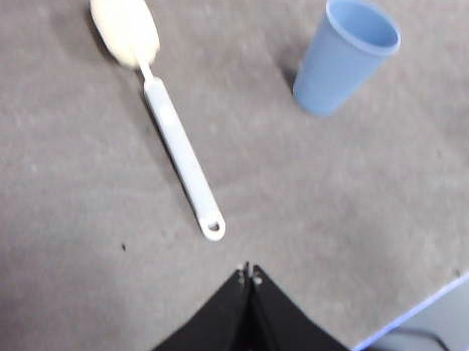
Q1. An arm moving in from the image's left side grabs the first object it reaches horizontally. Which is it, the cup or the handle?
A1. the handle

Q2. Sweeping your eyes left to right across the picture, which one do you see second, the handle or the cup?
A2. the cup

